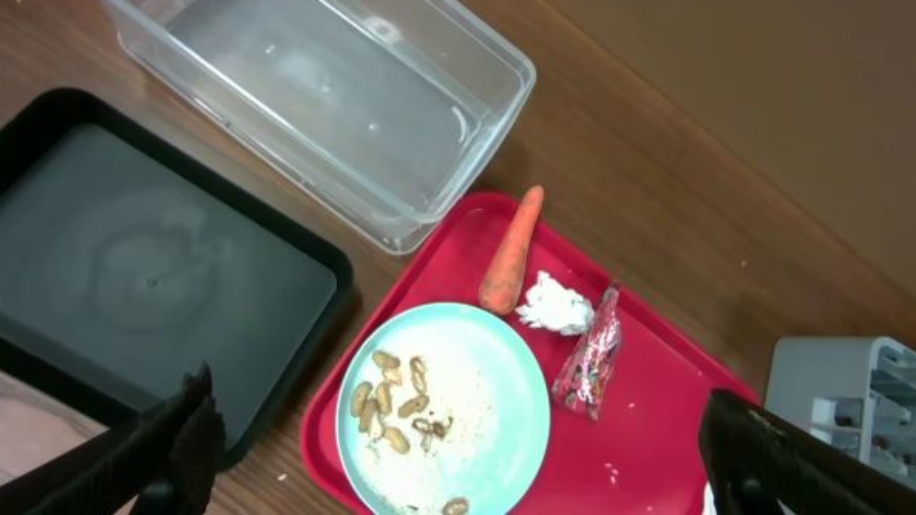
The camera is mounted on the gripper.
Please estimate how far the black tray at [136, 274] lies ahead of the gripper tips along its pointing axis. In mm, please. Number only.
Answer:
265
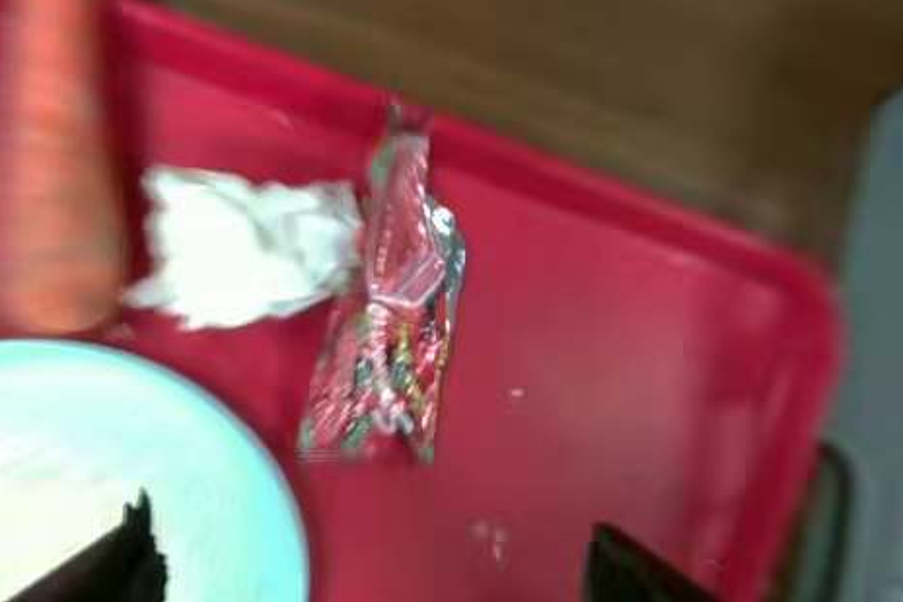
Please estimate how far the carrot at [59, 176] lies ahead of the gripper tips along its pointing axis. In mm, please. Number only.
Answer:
117
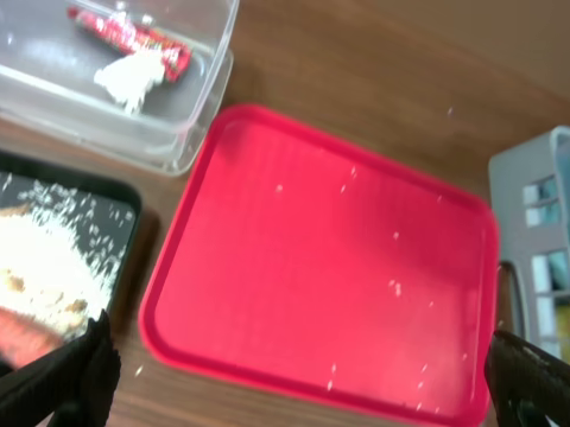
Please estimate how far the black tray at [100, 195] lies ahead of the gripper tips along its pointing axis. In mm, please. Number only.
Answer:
289
